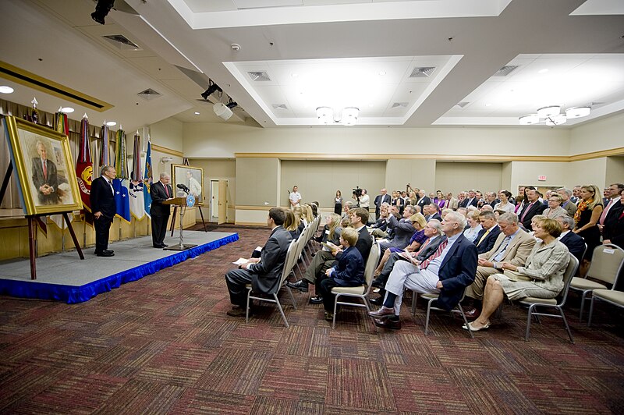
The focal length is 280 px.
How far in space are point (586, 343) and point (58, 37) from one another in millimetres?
7610

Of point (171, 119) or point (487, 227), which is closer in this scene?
point (487, 227)

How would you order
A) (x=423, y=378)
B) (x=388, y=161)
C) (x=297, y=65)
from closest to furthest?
1. (x=423, y=378)
2. (x=297, y=65)
3. (x=388, y=161)

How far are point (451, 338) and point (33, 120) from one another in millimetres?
6249

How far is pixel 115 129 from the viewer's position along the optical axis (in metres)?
7.01

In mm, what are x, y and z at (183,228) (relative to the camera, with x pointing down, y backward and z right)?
(721, -9352, -4313)

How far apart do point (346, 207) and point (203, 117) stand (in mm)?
7148

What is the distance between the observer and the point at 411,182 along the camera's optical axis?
10.2 meters

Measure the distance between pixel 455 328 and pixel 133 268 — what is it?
14.3 feet

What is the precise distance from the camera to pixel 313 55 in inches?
182

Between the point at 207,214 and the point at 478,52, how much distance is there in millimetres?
10412

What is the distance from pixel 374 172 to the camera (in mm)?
10977

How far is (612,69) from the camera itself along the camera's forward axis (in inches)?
216

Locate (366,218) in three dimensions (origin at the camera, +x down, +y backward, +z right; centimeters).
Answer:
(15, -363, 71)

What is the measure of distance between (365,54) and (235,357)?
4.55m

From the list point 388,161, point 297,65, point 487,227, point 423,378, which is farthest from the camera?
point 388,161

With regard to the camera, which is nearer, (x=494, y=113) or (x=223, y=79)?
(x=223, y=79)

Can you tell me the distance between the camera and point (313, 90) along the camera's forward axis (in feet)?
23.5

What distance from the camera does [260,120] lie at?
955cm

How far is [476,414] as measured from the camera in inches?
70.7

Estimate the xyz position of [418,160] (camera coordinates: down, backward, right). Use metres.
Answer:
(-1.73, -10.18, 3.90)

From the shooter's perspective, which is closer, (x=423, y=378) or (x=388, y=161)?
(x=423, y=378)

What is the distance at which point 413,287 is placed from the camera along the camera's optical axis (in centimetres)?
289
